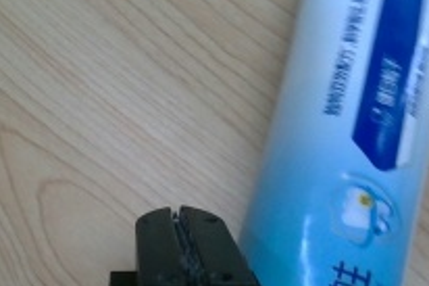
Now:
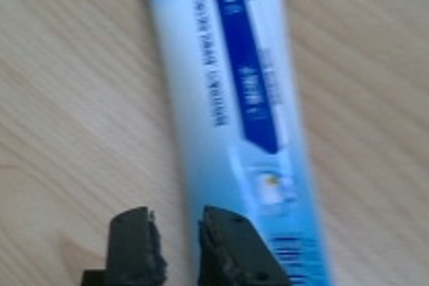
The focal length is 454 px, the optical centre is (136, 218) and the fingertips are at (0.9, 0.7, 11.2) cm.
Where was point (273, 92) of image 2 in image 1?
[412, 100]
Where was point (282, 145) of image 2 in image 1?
[396, 164]
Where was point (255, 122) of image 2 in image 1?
[373, 124]
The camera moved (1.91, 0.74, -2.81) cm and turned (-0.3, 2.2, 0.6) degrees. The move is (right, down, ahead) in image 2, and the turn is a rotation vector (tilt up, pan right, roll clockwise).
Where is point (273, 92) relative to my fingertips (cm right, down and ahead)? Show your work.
In image 1: (412, 100)
Lens distortion: small
Corrected for the turn = (412, 100) rotated by (0.3, -2.2, -0.6) degrees = (388, 97)
Parallax in x = 388 - 273 = 115 px
Pixels from centre = 388 - 136 = 252 px
Depth = (focal length * move right - pixels from centre * move ahead) / parallax = (454 * 1.91 - 252 * (-2.81)) / 115 = (867.14 - (-708.12)) / 115 = 1575.26 / 115 = 13.7 cm
Right of the camera = (x - centre x) * depth / focal length = (273 - 136) * 13.7 / 454 = 4.1 cm
Down from the camera = (y - centre y) * depth / focal length = (92 - 218) * 13.7 / 454 = -3.8 cm
From the fingertips = (right, down, depth) - fingertips = (4.1, -3.8, 13.7) - (0.9, 0.7, 11.2) = (3.2, -4.5, 2.5) cm
Between the fingers? no
